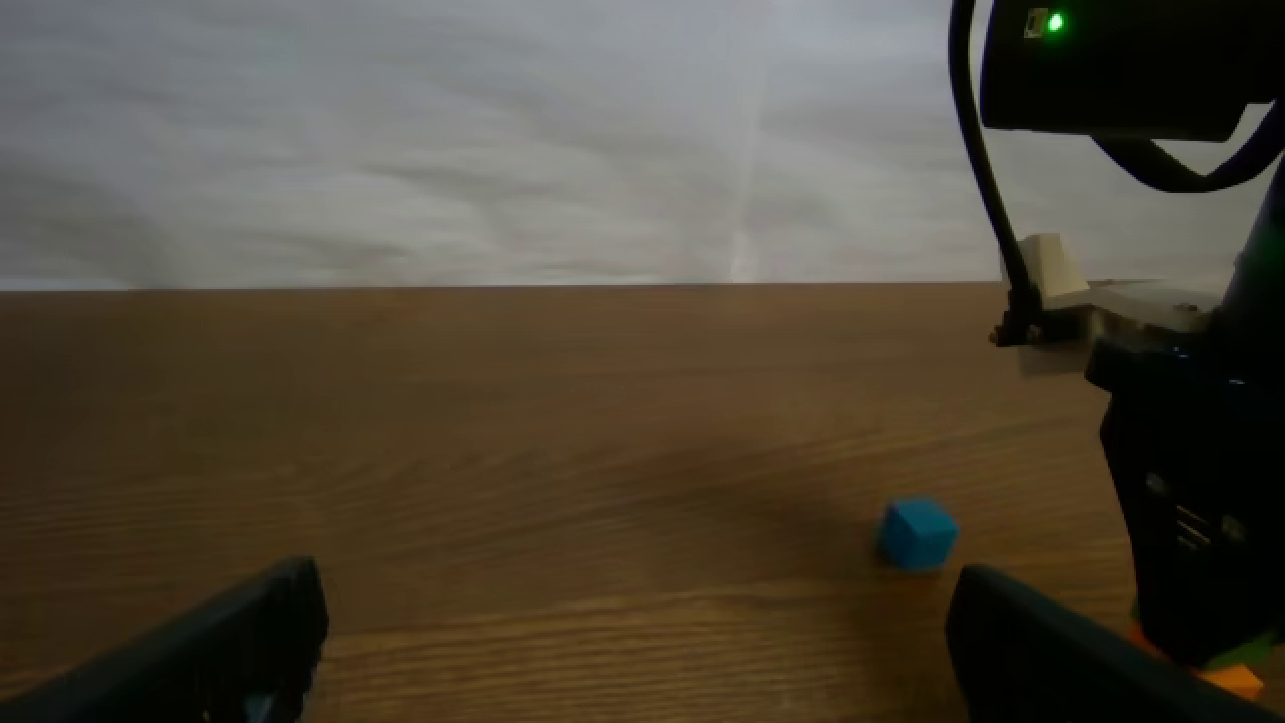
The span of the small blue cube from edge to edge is 3.9 cm.
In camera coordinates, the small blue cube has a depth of 34.0 cm.
